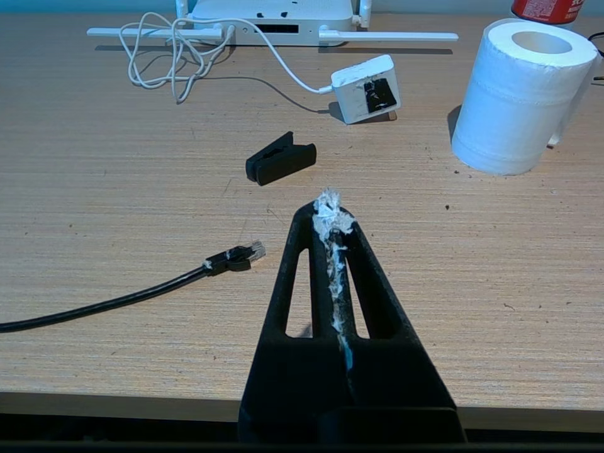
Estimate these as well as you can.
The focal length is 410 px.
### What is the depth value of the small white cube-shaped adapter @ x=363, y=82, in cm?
Maybe 38.5 centimetres.

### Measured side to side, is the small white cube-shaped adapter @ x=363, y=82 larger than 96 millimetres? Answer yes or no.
no

